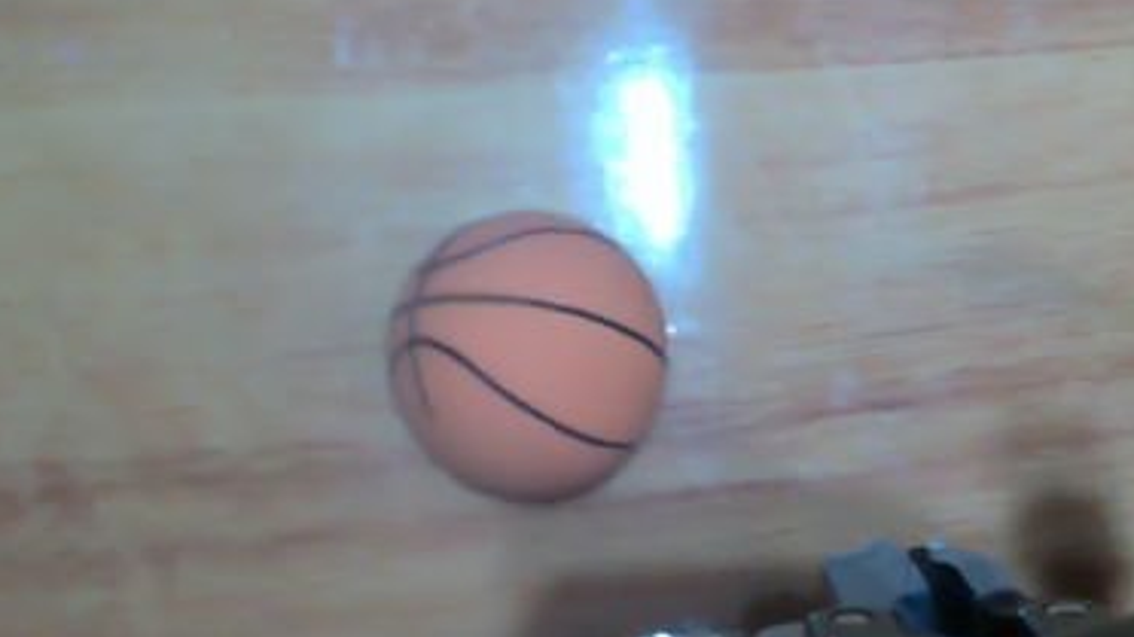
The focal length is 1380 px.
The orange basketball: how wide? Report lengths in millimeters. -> Approx. 57mm.
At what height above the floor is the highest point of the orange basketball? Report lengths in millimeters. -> Approx. 58mm.
